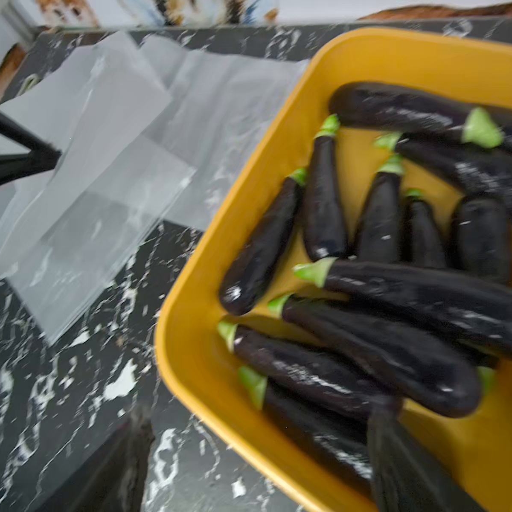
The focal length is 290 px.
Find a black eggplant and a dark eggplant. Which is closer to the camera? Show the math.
Black eggplant: at (252, 271), depth ~ 25.6 cm
Dark eggplant: at (417, 363), depth ~ 17.6 cm
Comparison: 17.6 < 25.6
Answer: dark eggplant
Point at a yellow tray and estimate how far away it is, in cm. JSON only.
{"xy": [496, 449], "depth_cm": 17.9}
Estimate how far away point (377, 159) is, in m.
0.302
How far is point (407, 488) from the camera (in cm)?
7.1
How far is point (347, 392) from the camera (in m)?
0.207
